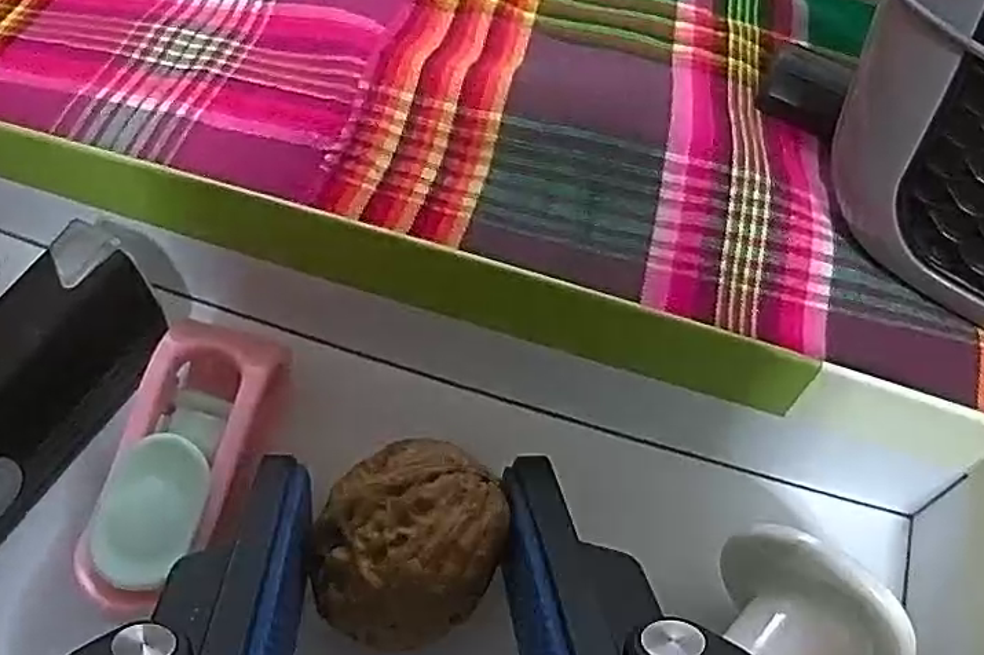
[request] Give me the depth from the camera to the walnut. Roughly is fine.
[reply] Looking through the camera, the walnut is about 10 cm away.
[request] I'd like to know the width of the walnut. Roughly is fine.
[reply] In reality, the walnut is 2 cm wide.
